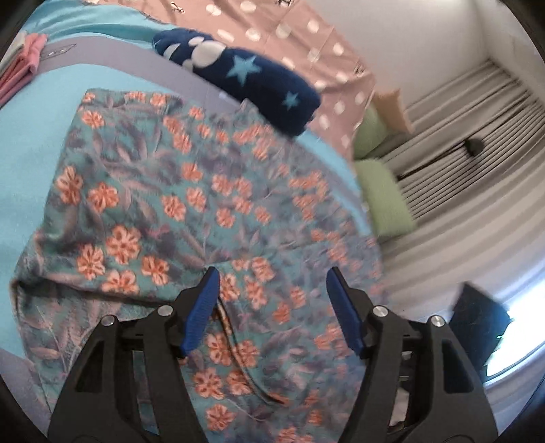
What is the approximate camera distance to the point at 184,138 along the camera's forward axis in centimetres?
16.0

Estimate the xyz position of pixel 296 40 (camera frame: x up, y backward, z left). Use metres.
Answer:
(0.820, -0.717, -0.111)

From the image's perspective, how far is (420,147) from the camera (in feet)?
3.969

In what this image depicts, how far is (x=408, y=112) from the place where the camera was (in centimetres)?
131.5

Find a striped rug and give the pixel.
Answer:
[459, 142]

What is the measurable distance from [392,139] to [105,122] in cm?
175.1

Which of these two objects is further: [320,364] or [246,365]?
[320,364]

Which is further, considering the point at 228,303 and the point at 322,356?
the point at 322,356

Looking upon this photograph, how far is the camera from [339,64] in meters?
0.876

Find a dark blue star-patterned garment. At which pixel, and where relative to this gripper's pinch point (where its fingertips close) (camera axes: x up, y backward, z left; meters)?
(244,75), offset (0.261, -0.148, 0.044)

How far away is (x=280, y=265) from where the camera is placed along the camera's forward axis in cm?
17.8

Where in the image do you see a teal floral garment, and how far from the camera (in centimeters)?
(177, 204), 12.9 centimeters

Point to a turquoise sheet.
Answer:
(31, 142)

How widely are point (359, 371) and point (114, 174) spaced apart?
0.311 meters

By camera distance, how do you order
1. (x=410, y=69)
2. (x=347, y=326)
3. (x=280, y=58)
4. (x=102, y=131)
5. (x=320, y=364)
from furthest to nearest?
(x=410, y=69), (x=280, y=58), (x=320, y=364), (x=102, y=131), (x=347, y=326)

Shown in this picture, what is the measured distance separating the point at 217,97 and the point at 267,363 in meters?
0.306

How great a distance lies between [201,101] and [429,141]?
161.5cm

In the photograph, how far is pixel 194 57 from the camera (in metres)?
0.269

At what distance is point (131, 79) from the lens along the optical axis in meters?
0.146

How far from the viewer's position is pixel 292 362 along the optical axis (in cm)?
13.4

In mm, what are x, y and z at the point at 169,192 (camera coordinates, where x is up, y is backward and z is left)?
(16, -128, 70)
